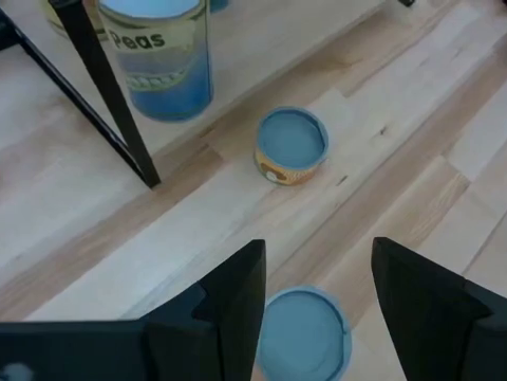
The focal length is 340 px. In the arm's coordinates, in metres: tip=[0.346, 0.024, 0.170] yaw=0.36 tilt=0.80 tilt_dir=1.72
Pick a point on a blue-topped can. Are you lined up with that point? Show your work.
Blue-topped can: at (301, 333)
Spot straight below the gripper: (254, 312)
Offset right in the image ~ 0.025 m
Offset up in the image ~ -0.018 m
Image right, in the arm's axes = (cos(yaw), sin(yaw)) = (cos(0.36), sin(0.36)) = (0.936, 0.352)
Image up, in the arm's axes = (-sin(yaw), cos(yaw)) = (-0.352, 0.936)
Move = offset right * image right + offset up * image up = 0.025 * (0.936, 0.352) + (-0.018) * (-0.352, 0.936) = (0.030, -0.008) m
Goal = tip + move = (0.346, 0.024) + (0.030, -0.008) = (0.376, 0.016) m
Length of the move = sqrt(0.030**2 + (-0.008)**2) = 0.031 m
Lined up (within 0.02 m)? 0.031 >= 0.02, so no
